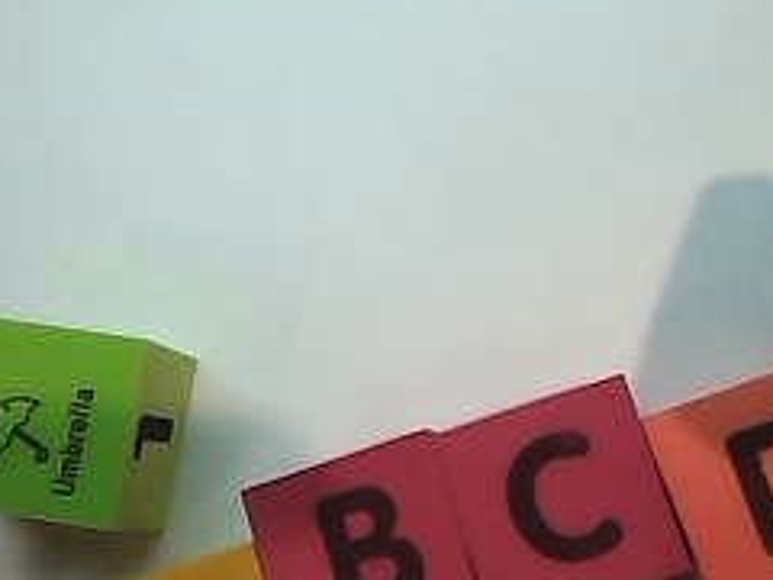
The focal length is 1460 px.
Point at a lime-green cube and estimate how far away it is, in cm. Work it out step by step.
Pixel: (62, 423)
Endpoints: (45, 524), (76, 330)
Size in pixels = √((76 − 45)² + (524 − 330)²) = 196 px
Actual size ≈ 5.1 cm
Distance = focal length × actual size / size in pixels = 1460 × 5.1 / 196 = 38.0 cm
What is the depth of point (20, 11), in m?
0.461
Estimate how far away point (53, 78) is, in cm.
45.6
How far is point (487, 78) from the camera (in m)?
0.434
